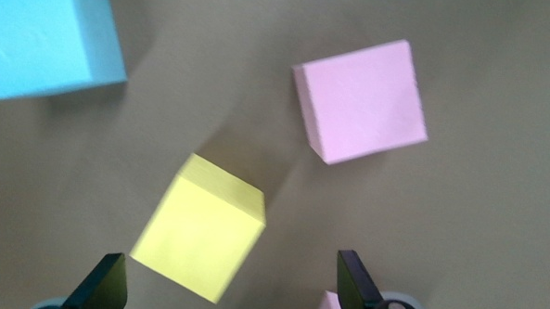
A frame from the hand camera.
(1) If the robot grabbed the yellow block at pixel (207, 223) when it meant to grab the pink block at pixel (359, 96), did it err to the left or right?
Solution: Left.
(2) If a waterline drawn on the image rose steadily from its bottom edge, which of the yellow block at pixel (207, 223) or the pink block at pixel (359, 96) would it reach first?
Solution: The yellow block.
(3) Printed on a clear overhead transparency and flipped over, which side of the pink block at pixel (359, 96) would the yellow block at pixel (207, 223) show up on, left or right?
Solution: Right.
